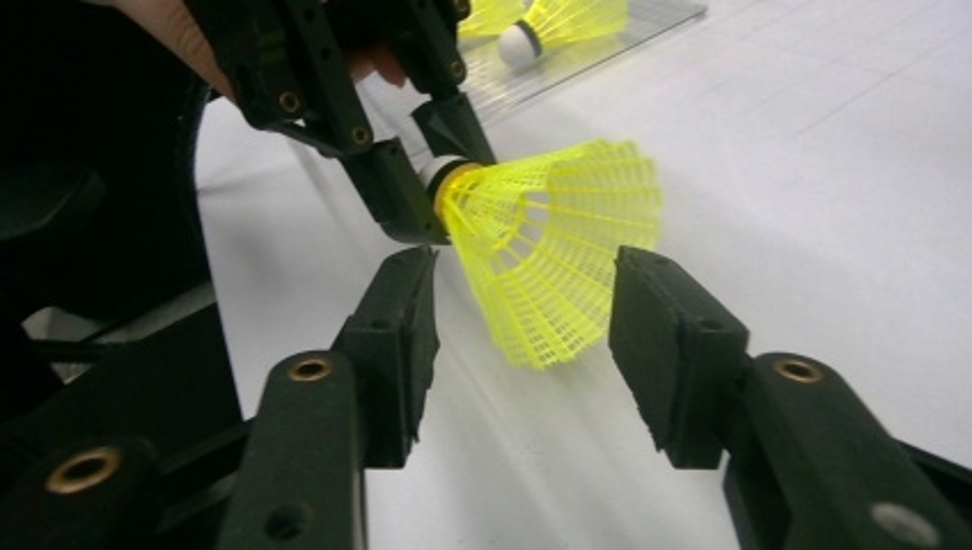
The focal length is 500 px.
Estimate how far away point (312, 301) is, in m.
0.23
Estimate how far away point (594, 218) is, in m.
0.16
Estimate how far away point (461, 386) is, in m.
0.18
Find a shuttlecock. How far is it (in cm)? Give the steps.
Position in the image: (535, 260)
Endpoints: (537, 157), (564, 362)
Size in pixels = sqrt((564 - 537)**2 + (362 - 157)**2) = 207 px
Physical size ~ 6.2 cm
Distance from the camera = focal length * physical size / size in pixels = 500 * 6.2 / 207 = 15.0 cm
